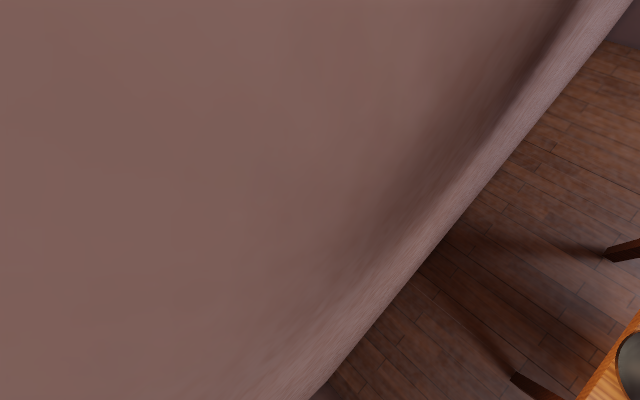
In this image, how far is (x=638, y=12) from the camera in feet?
6.53

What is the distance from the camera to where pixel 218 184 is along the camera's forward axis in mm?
103

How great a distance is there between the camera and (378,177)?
228 millimetres

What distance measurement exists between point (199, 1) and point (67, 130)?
4.1 centimetres

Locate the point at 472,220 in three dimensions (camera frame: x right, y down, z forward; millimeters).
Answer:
(1117, 150, 2051)

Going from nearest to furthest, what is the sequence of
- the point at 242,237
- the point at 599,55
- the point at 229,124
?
1. the point at 229,124
2. the point at 242,237
3. the point at 599,55

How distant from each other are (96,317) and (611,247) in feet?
8.25

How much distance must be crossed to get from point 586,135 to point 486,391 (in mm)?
1909

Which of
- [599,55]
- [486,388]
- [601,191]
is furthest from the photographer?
[599,55]

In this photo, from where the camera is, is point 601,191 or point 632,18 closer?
point 601,191

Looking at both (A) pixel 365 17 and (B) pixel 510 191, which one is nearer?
(A) pixel 365 17

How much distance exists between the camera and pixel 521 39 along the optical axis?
30.5 cm

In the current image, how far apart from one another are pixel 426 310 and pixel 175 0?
2.18 metres

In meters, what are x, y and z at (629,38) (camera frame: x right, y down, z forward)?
(2.358, -1.231, 2.135)

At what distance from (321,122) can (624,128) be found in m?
2.89

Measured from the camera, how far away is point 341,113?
0.13m

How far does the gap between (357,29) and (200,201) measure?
0.09m

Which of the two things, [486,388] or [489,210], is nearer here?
[486,388]

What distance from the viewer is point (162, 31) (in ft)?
0.21

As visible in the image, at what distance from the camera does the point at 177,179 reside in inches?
3.49

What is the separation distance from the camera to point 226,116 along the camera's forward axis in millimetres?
88

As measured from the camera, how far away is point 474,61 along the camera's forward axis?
233 mm

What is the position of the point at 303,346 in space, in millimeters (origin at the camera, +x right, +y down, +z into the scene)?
(-26, 230, 439)
